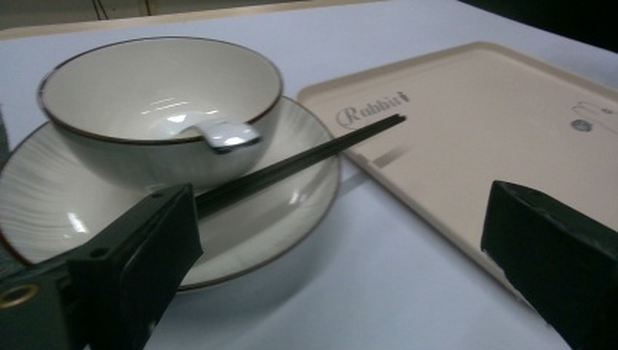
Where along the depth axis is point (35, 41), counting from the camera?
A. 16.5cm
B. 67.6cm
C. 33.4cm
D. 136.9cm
C
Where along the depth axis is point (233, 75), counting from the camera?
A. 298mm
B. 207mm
B
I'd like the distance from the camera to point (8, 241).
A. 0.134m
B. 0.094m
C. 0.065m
A
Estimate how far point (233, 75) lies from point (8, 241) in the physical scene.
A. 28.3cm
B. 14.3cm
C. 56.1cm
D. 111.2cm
B
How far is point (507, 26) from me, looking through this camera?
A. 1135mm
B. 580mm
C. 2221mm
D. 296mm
B
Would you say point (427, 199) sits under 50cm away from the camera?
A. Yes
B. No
A
